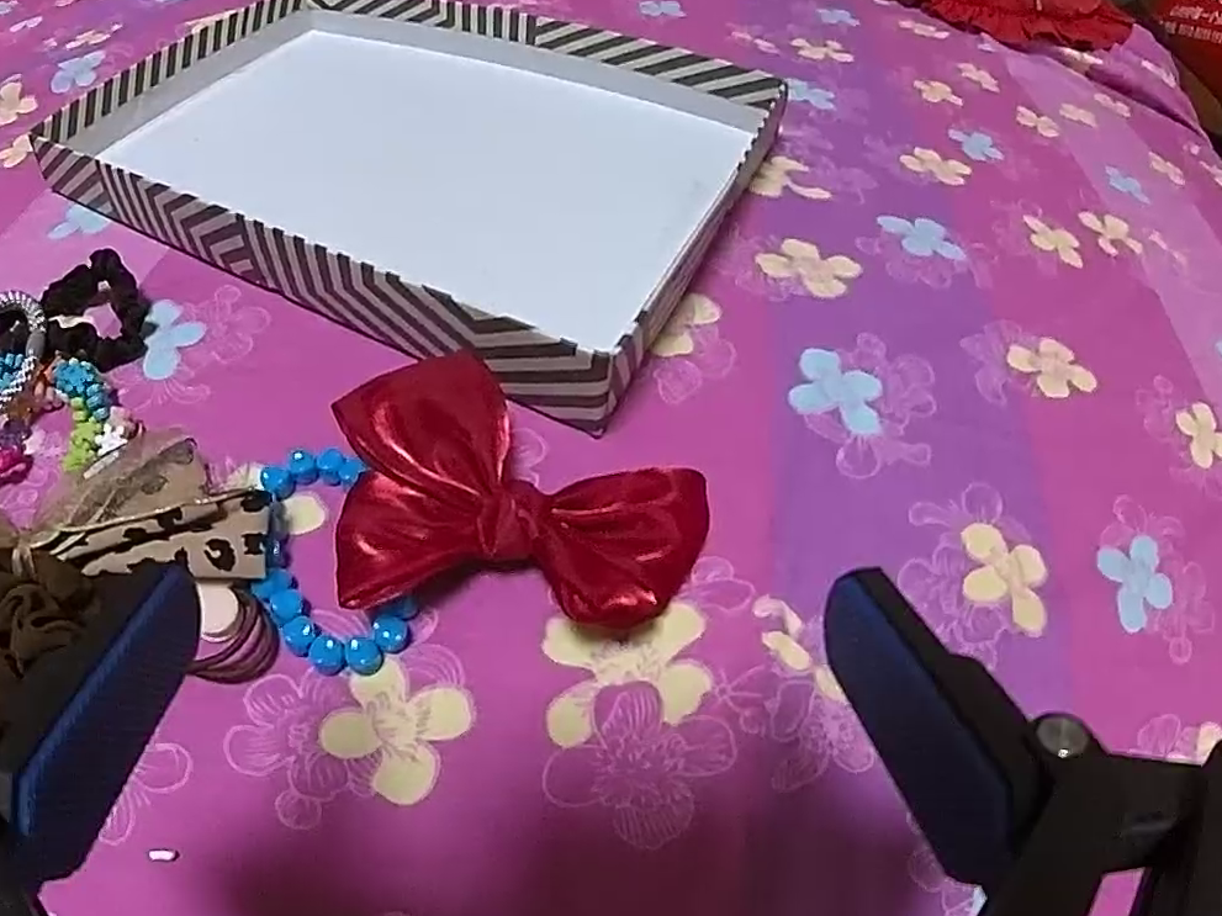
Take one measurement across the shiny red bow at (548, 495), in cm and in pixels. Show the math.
Actual size ≈ 9.8 cm
Opposite edges: (358, 477), (709, 511)
Apparent size = √((709 − 358)² + (511 − 477)²) = 353 px
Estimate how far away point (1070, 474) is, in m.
0.21
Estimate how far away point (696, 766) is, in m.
0.16
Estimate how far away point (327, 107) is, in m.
0.39
